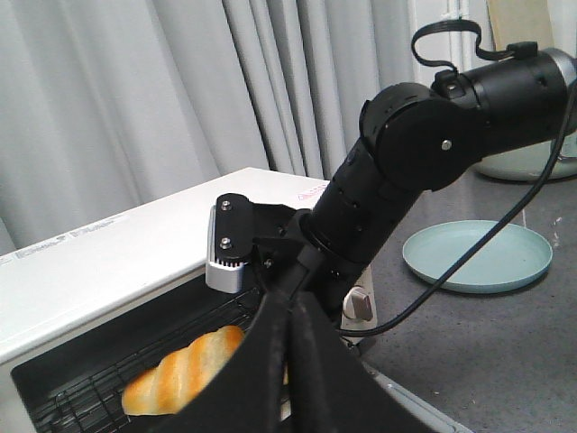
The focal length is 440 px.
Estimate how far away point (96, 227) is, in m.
0.470
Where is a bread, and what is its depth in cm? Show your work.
Pixel: (181, 373)
Endpoints: (130, 414), (243, 331)
Size in the image = sqrt((243 - 130)**2 + (414 - 331)**2) = 140 px
Physical size ~ 11.8 cm
Depth = focal length * physical size / size in the image = 440 * 11.8 / 140 = 37.1 cm
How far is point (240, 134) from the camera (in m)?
0.738
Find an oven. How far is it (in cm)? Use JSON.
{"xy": [118, 253], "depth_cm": 39.1}
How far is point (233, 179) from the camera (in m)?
0.556
